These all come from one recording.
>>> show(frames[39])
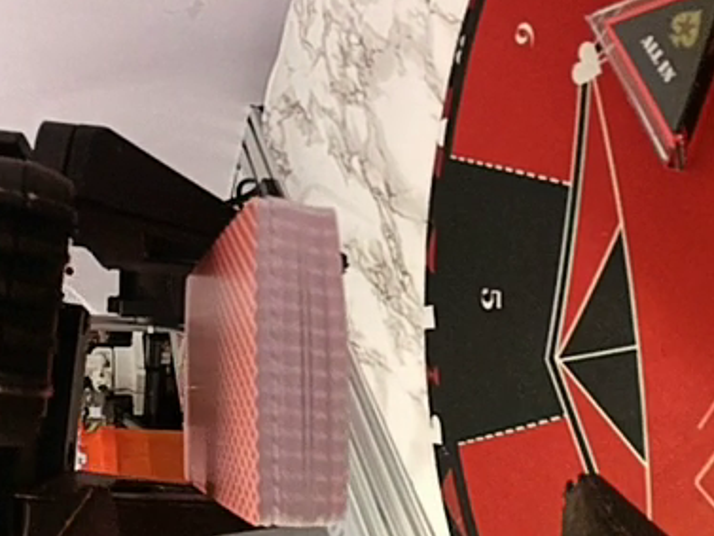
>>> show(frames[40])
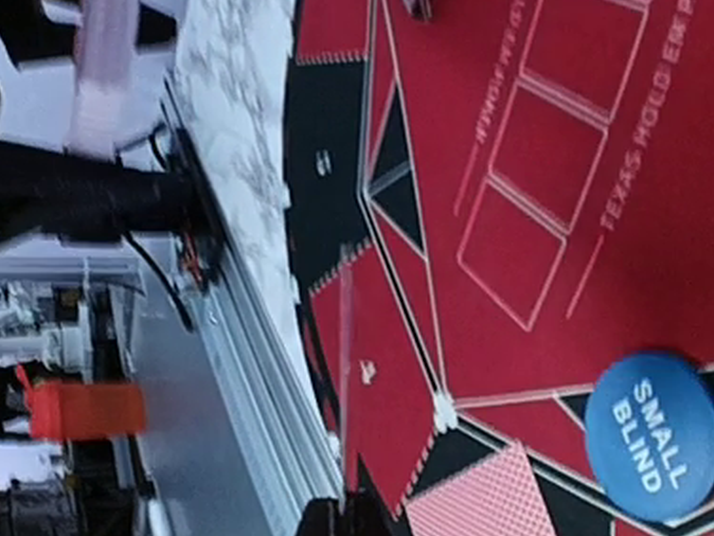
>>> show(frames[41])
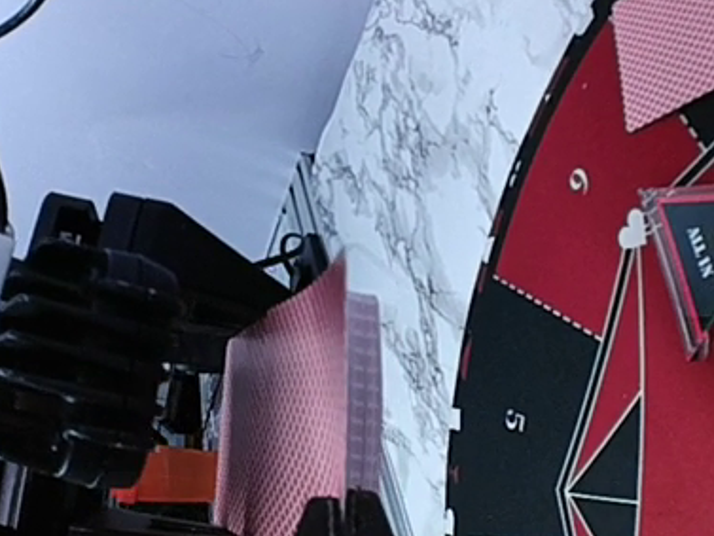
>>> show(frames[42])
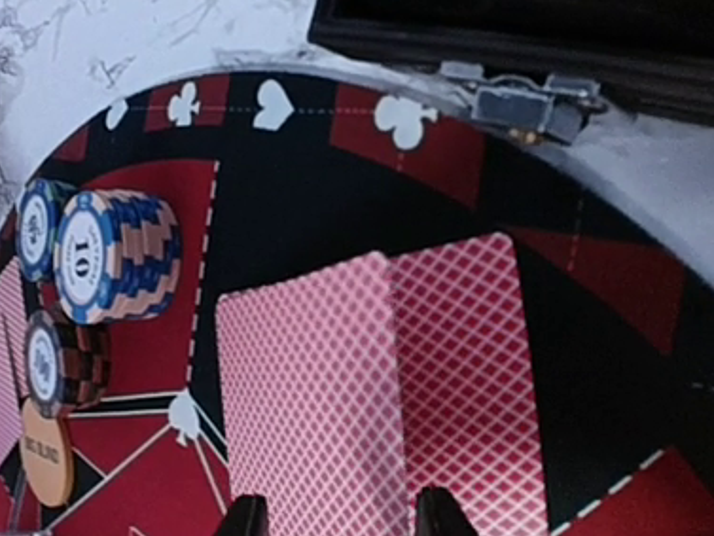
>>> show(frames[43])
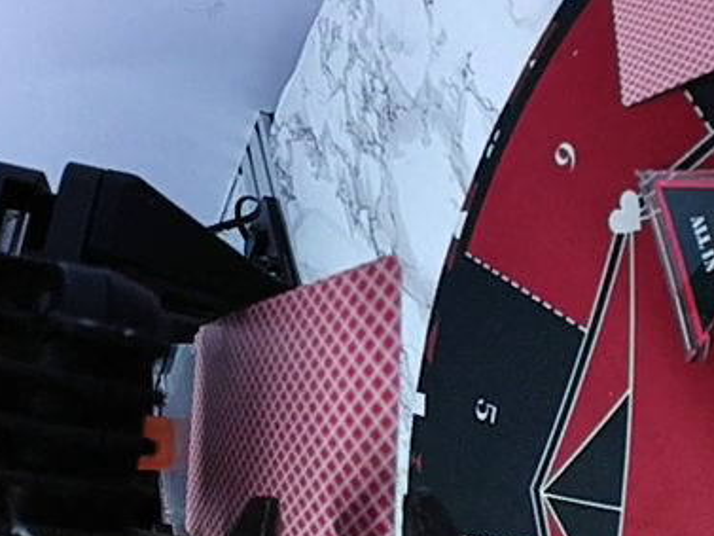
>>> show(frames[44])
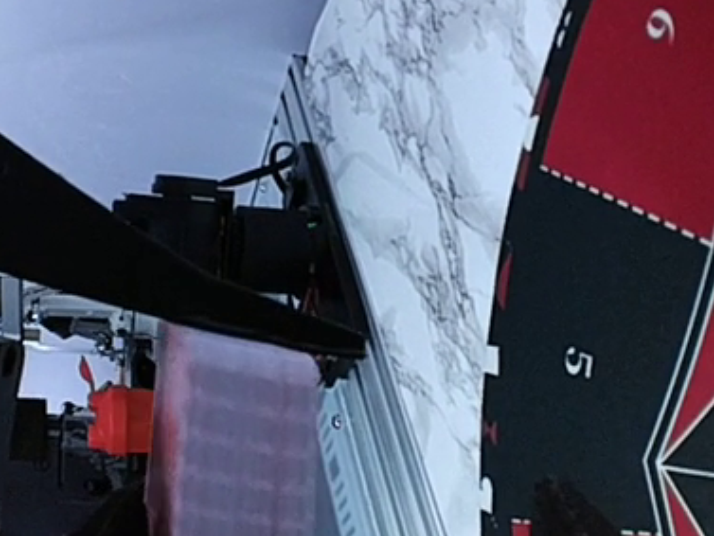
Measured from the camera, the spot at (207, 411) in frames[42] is 0.18 m away.
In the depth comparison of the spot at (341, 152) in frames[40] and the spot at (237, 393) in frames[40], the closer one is the spot at (341, 152) in frames[40].
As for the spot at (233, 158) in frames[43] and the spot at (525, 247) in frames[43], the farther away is the spot at (233, 158) in frames[43].
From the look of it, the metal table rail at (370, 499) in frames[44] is 0.38 m from the camera.
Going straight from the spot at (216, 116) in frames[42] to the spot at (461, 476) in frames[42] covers 0.12 m.
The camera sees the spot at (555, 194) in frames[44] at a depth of 0.23 m.
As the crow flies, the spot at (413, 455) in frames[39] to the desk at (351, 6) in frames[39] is 0.30 m.
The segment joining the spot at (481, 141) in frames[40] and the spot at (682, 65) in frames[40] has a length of 0.09 m.
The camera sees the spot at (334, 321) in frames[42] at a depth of 0.14 m.
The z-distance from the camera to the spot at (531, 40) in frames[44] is 0.25 m.
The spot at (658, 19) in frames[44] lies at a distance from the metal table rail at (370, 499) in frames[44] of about 0.30 m.
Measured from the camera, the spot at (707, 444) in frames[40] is 0.15 m away.
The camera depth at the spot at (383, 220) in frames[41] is 0.48 m.
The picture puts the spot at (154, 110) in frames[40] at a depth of 0.77 m.
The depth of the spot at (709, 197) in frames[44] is 0.17 m.
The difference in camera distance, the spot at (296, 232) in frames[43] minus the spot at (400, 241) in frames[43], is 0.15 m.
